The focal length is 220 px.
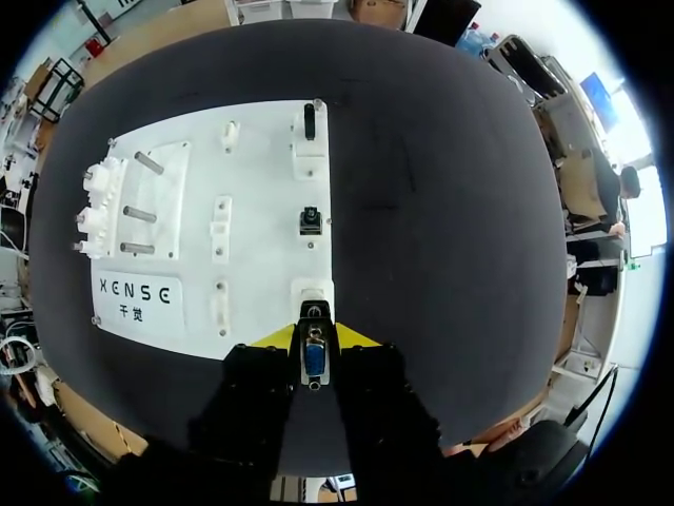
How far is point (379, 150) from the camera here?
0.205 meters

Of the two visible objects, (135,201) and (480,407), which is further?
(480,407)

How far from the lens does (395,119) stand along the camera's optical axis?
0.211 metres

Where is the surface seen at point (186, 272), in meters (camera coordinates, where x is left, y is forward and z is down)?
(0.124, 0.173, 0.024)

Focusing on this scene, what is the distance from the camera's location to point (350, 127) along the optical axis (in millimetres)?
205

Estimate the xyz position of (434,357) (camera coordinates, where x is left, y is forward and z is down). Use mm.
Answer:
(-117, 195, 119)

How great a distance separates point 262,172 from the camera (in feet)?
0.608

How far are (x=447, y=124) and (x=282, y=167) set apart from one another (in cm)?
20.8

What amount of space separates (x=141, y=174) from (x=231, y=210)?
0.126 m

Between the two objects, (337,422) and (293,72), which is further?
(293,72)

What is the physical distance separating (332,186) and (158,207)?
17.0 centimetres

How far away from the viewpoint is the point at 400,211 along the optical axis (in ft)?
0.663

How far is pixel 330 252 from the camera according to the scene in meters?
0.185

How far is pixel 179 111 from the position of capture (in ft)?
0.628

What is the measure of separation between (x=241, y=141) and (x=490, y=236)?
0.289 m

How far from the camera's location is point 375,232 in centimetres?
19.8
